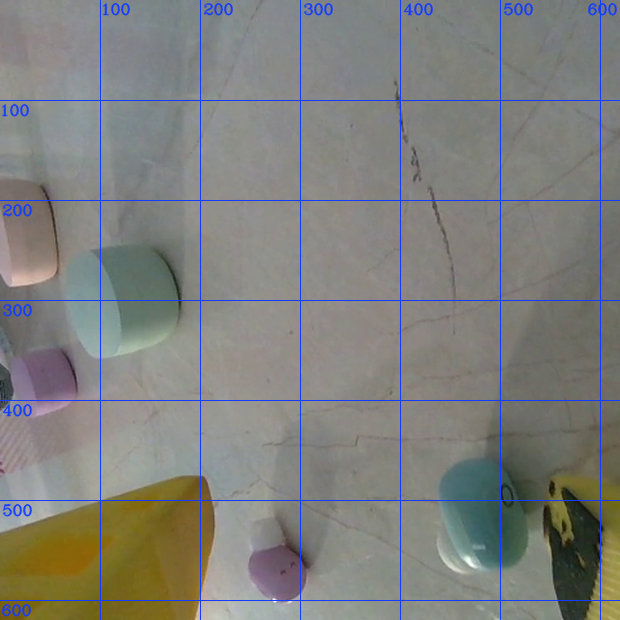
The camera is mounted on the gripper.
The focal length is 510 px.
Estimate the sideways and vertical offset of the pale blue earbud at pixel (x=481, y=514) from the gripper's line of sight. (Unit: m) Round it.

In the plane at right angles to the fingers, the tool must move to align with the pale blue earbud at pixel (x=481, y=514) by 0.02 m right and 0.00 m down.

